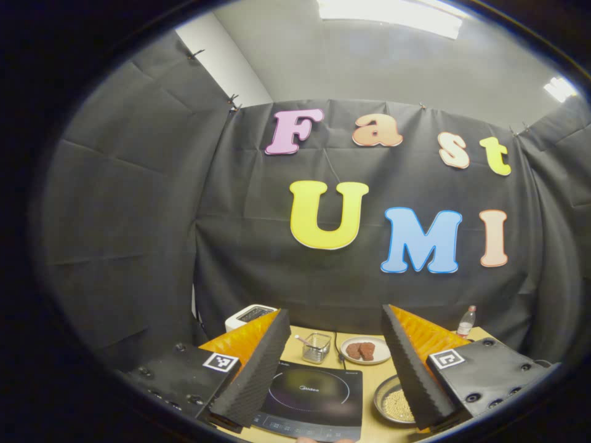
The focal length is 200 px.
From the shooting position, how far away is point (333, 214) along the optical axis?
85.3cm

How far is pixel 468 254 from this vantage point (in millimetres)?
635

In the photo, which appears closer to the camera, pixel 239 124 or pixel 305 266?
pixel 305 266

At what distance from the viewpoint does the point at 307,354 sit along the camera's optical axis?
1.823 feet

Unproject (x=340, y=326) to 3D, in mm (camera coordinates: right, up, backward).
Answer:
(190, -568, -795)

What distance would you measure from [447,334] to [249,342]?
12.1 cm

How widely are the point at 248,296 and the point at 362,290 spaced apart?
0.565m

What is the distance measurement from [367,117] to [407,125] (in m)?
0.229

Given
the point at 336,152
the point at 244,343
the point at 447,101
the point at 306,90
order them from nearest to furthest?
the point at 244,343 < the point at 336,152 < the point at 447,101 < the point at 306,90

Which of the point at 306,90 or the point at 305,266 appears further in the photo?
the point at 306,90

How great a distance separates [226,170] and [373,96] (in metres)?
1.875

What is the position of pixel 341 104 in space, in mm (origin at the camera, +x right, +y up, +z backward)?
(239, 798, -956)

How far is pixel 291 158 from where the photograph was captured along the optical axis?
3.115 ft

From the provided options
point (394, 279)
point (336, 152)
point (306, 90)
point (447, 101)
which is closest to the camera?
point (394, 279)

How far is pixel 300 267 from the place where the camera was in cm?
86.5

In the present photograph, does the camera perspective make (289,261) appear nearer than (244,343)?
No

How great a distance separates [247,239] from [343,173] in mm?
576

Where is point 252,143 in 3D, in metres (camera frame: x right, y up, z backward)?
(-0.263, 0.500, -1.024)

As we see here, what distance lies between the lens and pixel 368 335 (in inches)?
29.07

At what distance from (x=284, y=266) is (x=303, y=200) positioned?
35.5cm

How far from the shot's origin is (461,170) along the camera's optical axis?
701mm

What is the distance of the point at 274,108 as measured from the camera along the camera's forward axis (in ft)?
3.454

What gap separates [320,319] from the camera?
0.827 m
